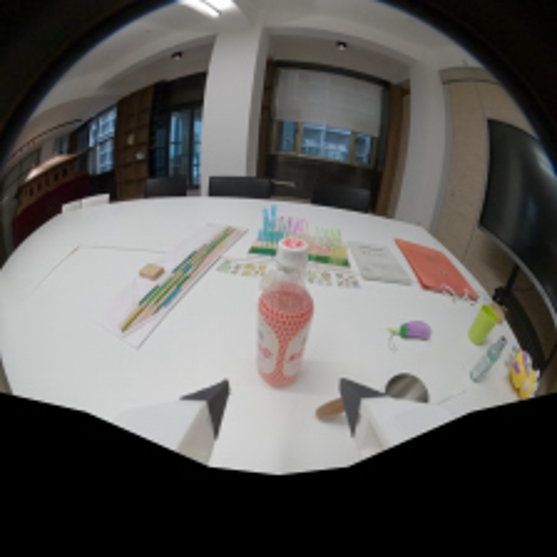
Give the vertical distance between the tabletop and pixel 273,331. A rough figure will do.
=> 13 cm
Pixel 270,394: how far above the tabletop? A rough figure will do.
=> 0 cm
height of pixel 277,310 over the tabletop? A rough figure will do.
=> 16 cm
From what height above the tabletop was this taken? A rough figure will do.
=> 31 cm
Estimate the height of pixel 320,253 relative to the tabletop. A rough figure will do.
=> 2 cm
